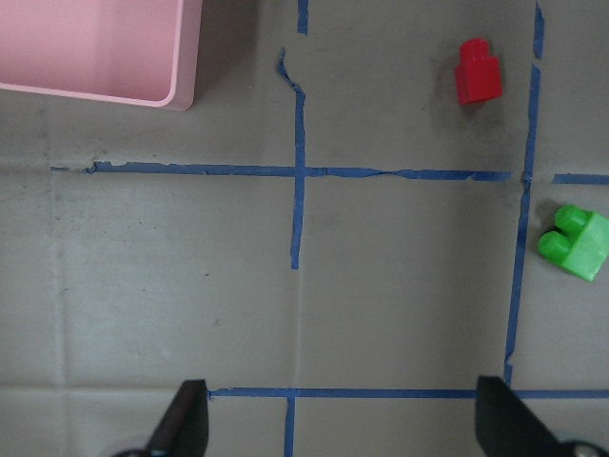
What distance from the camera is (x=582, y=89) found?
1.479ft

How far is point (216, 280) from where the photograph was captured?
46.4cm

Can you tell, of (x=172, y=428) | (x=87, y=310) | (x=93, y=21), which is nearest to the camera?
(x=172, y=428)

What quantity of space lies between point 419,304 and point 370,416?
139 mm

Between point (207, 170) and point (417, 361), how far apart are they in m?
0.304

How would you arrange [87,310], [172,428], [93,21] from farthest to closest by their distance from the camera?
[87,310]
[93,21]
[172,428]

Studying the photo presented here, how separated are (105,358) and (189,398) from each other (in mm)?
398

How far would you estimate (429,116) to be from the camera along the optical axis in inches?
17.69

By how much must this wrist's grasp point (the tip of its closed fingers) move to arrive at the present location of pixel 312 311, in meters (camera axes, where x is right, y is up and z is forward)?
(-0.008, -0.033, 0.313)

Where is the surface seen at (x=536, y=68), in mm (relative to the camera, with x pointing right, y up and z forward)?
(230, 160, 447)

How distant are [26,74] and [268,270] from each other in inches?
12.09

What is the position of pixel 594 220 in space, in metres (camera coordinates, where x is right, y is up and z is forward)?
(0.283, 0.005, 0.436)

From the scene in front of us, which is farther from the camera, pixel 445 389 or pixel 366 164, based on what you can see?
pixel 445 389

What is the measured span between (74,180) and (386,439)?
43.6cm

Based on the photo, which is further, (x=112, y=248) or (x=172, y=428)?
(x=112, y=248)

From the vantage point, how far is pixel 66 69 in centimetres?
42.8

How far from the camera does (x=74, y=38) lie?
42.5 centimetres

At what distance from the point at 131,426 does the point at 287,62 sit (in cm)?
42.3

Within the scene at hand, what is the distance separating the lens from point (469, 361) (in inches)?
19.15

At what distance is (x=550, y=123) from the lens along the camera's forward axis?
45.4cm

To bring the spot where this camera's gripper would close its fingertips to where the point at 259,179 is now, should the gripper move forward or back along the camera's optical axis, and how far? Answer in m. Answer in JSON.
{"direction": "forward", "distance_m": 0.292}

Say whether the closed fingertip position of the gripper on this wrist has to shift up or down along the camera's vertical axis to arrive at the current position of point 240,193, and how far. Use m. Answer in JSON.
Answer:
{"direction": "up", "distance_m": 0.093}

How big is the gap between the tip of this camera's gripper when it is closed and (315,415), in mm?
362

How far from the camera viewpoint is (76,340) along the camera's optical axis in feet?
1.534

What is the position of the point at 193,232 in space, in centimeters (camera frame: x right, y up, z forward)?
(-12.1, -0.8, 45.7)

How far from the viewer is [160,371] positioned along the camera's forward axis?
476 mm

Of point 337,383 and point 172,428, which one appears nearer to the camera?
point 172,428
